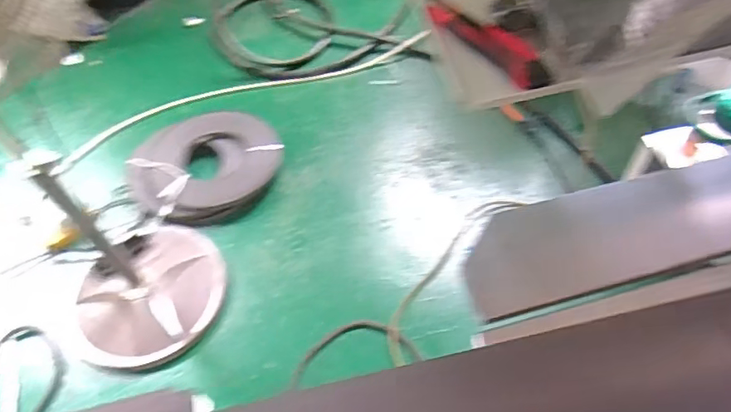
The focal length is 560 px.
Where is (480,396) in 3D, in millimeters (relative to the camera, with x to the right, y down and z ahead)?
(103, 169, 483)

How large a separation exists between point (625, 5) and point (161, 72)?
6.540 feet

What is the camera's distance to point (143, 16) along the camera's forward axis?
7.395 feet

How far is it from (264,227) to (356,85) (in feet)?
2.056

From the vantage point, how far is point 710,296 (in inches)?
19.71

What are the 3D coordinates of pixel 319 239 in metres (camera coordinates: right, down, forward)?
(-0.133, 0.102, 1.681)

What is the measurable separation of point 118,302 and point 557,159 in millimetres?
1341

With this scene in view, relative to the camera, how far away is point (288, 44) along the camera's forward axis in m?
2.150

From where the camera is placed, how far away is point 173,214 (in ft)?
5.661

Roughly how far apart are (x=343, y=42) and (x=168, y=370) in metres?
1.294

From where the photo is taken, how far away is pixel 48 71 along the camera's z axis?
86.17 inches

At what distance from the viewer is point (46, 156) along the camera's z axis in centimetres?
120.5

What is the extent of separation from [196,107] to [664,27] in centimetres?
173.1

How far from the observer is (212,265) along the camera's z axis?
5.181 feet

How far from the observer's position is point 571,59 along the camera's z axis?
1.583ft

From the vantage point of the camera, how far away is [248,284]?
160.8 cm

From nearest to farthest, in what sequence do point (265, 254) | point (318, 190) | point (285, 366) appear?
point (285, 366), point (265, 254), point (318, 190)

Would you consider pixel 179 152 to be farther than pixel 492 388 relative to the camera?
Yes

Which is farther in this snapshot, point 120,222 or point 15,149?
point 120,222

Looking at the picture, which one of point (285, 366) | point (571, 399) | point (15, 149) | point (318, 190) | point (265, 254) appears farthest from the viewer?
point (318, 190)

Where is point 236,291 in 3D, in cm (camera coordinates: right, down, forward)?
(-35.9, 24.3, 159.7)

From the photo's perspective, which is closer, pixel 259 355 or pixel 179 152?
pixel 259 355

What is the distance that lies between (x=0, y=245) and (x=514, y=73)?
1.758 meters
